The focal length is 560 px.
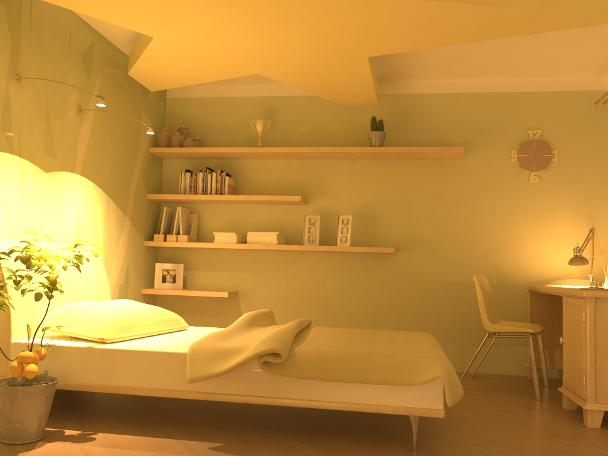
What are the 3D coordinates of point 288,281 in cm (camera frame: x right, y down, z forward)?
(-13, 46, 478)

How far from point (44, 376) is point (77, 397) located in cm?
70

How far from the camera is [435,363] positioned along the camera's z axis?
2.40 metres

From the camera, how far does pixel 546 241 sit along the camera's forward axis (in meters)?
4.47

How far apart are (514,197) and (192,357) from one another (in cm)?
309

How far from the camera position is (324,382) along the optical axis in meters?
2.50

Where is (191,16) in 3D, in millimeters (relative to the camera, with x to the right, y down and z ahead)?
(-618, -1162, 3059)

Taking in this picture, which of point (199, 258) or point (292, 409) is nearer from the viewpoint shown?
point (292, 409)

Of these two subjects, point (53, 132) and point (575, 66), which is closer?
point (53, 132)

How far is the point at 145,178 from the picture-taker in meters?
4.70

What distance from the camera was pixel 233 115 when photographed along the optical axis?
497 cm

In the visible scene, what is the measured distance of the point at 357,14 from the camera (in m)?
2.96

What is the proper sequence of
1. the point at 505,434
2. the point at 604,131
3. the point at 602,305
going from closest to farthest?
the point at 505,434 < the point at 602,305 < the point at 604,131

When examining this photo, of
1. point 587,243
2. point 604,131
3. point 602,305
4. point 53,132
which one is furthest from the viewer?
point 604,131

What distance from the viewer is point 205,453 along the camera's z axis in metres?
2.36

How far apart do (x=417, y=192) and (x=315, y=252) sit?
39.1 inches

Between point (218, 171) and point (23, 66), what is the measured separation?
1.86 m

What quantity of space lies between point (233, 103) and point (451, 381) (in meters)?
3.41

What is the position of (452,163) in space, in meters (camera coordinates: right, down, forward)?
(1.24, -0.53, 4.63)

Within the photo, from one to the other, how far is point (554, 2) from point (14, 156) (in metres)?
3.00

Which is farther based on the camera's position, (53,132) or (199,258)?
(199,258)

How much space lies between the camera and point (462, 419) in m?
3.05

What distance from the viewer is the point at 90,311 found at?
9.72ft
